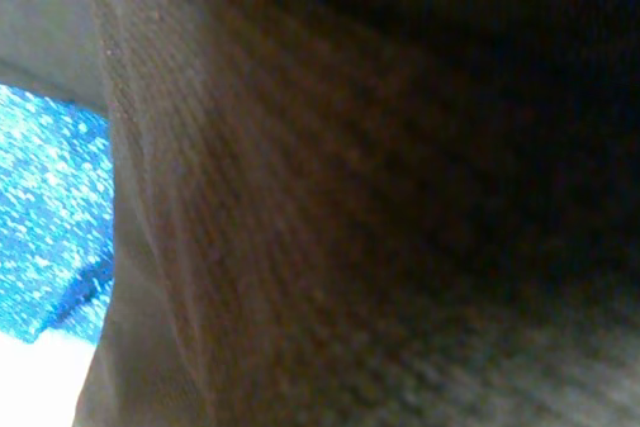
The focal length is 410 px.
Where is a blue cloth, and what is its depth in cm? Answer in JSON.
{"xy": [12, 165], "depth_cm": 17.8}
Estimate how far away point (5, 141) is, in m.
0.176
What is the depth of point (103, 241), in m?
0.187
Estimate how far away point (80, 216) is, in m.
0.184
